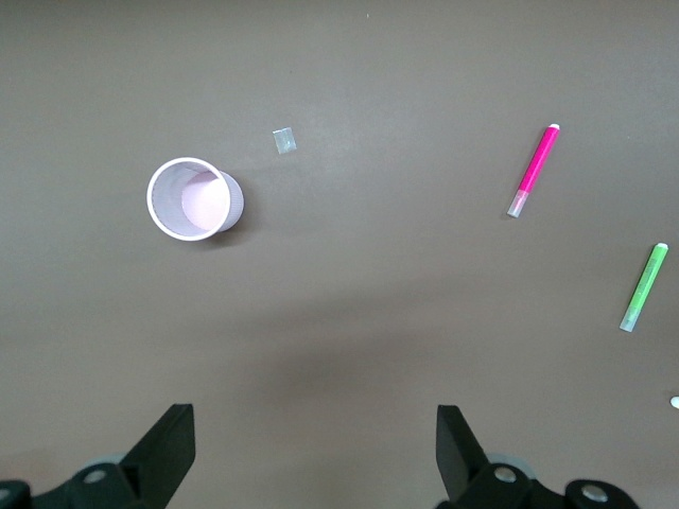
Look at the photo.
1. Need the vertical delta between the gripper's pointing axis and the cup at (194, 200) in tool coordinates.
Up 10.5 cm
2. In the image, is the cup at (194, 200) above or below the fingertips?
Above
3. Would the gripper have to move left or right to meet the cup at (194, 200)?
Left
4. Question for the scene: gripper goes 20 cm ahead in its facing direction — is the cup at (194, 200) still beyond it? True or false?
True
